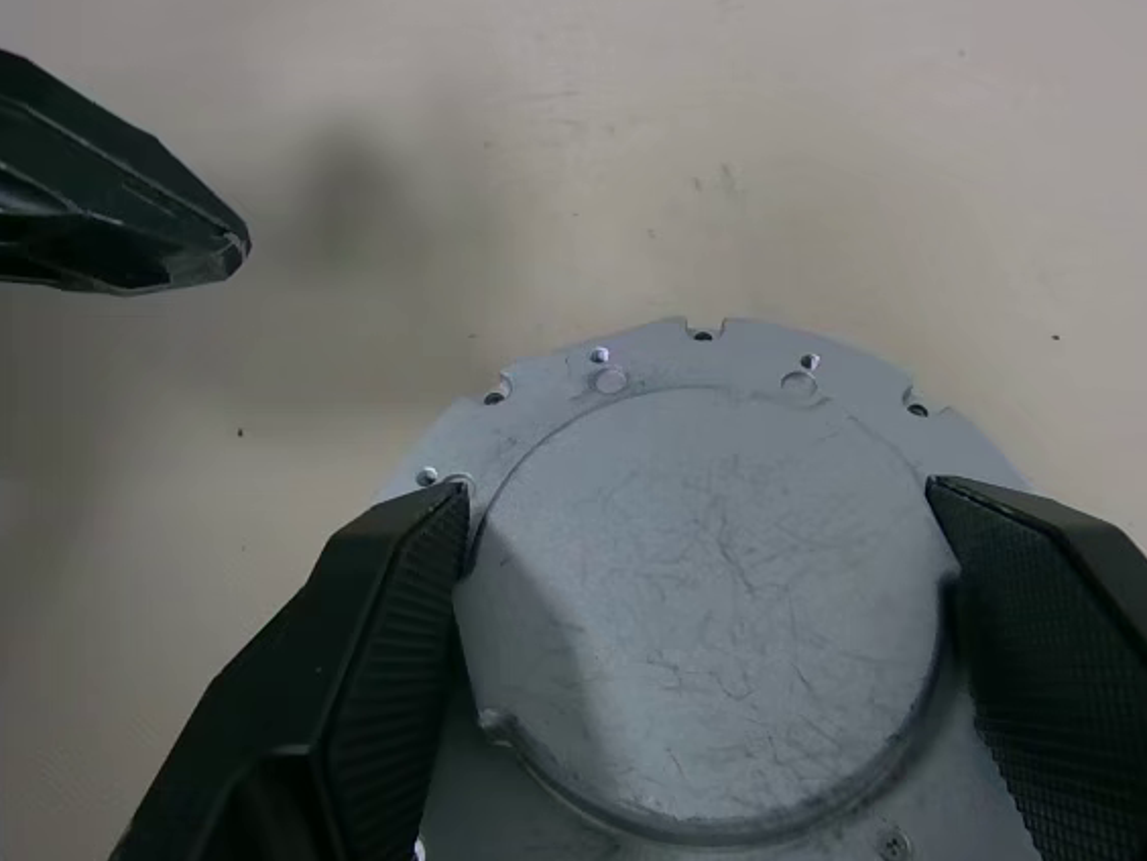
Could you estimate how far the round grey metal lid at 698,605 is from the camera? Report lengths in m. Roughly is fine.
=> 0.09 meters.
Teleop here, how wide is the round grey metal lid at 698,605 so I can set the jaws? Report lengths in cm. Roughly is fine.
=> 7 centimeters.
